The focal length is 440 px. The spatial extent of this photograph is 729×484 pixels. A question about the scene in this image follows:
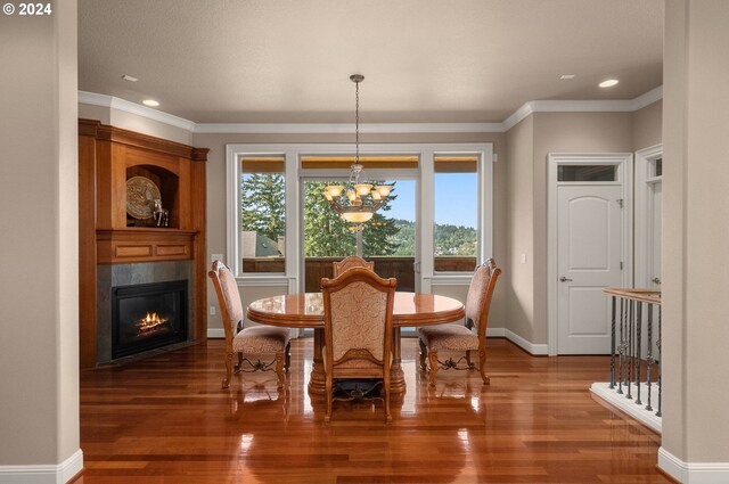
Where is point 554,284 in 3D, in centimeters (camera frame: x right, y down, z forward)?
(205, 46, 481)

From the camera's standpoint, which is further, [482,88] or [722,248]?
[482,88]

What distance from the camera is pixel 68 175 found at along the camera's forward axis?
7.41 ft

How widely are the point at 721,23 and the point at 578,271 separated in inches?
120

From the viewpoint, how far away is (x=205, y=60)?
3688 millimetres

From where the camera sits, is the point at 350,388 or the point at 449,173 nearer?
the point at 350,388

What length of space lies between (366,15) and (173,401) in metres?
3.14

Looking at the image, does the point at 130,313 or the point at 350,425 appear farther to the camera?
the point at 130,313

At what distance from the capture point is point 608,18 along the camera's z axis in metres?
3.03

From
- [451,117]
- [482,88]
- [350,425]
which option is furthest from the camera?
[451,117]

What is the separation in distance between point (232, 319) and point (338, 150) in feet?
9.22

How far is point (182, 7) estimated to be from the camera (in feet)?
9.40

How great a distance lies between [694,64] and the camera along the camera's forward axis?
85.6 inches

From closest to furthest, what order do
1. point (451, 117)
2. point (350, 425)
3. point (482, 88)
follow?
point (350, 425), point (482, 88), point (451, 117)

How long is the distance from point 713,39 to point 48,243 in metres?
3.40

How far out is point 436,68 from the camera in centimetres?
386

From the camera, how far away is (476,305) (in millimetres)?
3879

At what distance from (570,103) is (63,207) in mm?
4701

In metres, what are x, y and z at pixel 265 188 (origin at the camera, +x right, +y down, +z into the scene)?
(-1.30, -0.71, 5.86)

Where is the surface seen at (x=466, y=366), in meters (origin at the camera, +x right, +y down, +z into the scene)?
(0.99, 1.21, 4.32)

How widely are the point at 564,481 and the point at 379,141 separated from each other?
4.30 meters

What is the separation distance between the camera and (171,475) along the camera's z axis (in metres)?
2.32

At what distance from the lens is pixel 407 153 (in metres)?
5.69
